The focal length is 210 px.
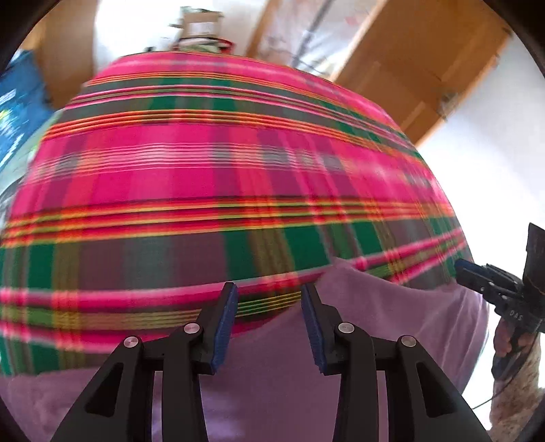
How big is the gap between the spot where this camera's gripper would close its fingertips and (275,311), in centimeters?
1.8

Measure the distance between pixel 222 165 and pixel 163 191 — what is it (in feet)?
0.19

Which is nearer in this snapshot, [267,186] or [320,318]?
[320,318]

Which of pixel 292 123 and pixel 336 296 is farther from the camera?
pixel 292 123

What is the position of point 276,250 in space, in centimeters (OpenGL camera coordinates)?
(0.4, -1.2, -15.5)

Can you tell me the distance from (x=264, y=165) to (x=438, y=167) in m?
1.30

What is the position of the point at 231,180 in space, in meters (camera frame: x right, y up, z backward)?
(-0.034, 0.044, -0.170)

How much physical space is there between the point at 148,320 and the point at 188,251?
5.4cm

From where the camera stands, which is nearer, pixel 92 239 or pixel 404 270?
pixel 92 239

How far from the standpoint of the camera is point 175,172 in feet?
0.51

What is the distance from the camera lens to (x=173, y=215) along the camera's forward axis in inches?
5.47

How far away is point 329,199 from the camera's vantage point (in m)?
0.20

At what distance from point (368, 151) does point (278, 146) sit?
6.75 inches

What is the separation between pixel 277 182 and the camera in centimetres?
18.7

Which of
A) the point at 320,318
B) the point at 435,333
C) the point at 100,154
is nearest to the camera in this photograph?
the point at 320,318

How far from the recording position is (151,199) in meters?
0.14

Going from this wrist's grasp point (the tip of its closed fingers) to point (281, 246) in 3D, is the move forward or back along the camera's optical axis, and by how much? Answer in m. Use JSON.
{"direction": "forward", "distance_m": 0.028}

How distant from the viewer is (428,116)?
0.72 m

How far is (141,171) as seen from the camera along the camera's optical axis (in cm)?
14.4

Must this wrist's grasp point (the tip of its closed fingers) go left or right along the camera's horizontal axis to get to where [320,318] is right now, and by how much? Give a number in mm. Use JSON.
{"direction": "right", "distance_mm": 20}

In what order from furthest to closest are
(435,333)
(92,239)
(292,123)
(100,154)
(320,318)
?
(292,123)
(435,333)
(100,154)
(92,239)
(320,318)

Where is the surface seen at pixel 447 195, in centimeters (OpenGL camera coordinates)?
(103.5, 22.4, -90.0)

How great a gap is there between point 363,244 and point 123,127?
0.895 ft

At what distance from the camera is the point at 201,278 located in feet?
0.42

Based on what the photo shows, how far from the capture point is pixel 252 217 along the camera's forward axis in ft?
0.53

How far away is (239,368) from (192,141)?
0.617 feet

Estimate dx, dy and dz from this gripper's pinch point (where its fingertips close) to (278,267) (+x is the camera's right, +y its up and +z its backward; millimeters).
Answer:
(5, 11, -19)
